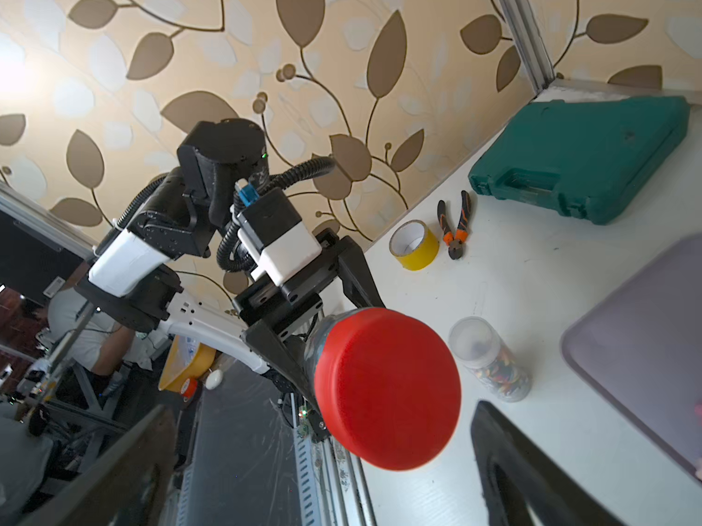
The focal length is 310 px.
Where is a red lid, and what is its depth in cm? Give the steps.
Location: (387, 378)
Edges: (317, 364), (458, 414)
Size in the image = √((458 − 317)² + (414 − 364)²) = 150 px
Real size ≈ 6.5 cm
Distance from the camera = focal length × real size / size in the image = 310 × 6.5 / 150 = 13.4 cm
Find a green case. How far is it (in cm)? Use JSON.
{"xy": [572, 159], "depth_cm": 48.0}
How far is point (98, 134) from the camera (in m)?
0.664
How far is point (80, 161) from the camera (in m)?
0.685
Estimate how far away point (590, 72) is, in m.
0.612
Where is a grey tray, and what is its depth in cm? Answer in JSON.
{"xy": [659, 347], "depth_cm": 33.8}
